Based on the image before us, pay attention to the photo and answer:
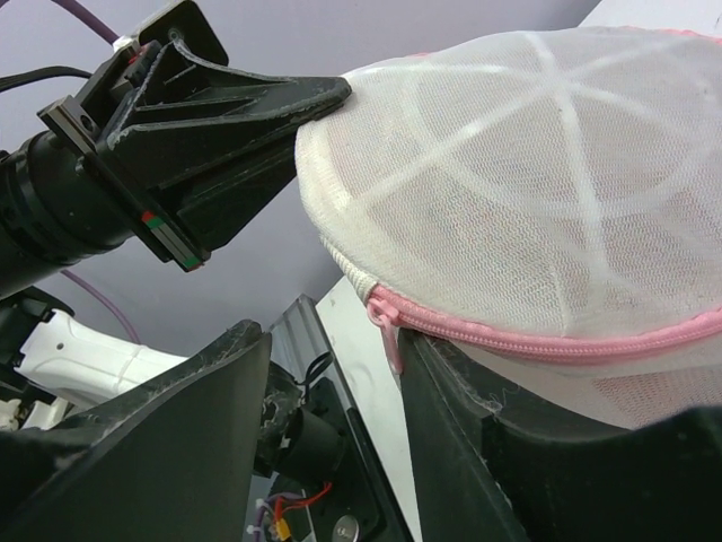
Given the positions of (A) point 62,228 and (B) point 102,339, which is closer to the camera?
(A) point 62,228

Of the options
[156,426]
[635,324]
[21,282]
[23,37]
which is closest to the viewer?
[156,426]

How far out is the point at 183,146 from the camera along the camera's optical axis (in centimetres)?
16.5

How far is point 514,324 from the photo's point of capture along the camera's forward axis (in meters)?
0.123

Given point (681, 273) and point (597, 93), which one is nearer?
point (681, 273)

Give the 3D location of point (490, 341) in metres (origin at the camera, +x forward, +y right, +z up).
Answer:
(0.121, 0.032, -0.017)

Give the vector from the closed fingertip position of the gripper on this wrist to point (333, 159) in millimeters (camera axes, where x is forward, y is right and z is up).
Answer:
(2, 0, 52)

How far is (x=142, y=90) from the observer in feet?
0.617

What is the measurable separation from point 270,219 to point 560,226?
0.569 m

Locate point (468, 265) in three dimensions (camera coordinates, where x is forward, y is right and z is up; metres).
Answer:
(0.131, 0.028, 0.001)

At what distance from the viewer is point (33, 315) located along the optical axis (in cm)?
45.4

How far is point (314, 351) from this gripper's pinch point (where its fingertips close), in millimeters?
481

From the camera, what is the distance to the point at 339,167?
14.8 centimetres

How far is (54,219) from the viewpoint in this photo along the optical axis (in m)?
0.201

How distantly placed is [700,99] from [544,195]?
60 millimetres

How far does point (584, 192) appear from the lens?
0.144 m

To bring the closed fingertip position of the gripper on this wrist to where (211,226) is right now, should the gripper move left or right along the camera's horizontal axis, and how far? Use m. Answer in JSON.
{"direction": "left", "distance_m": 0.050}

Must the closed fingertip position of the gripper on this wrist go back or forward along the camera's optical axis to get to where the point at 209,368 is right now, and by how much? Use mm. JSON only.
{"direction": "back", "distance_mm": 51}

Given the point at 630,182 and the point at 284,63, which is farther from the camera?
the point at 284,63

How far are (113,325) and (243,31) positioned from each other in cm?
43.3

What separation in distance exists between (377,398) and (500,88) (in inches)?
15.35

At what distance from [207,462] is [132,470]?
0.105 feet

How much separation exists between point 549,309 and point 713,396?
0.215 feet

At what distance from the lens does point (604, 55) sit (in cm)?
16.6

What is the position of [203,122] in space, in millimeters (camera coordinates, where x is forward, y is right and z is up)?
(162, -53, 50)

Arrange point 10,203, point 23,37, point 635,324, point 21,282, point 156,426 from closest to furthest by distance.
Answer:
point 156,426 → point 635,324 → point 10,203 → point 21,282 → point 23,37

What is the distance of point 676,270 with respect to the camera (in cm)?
13.4
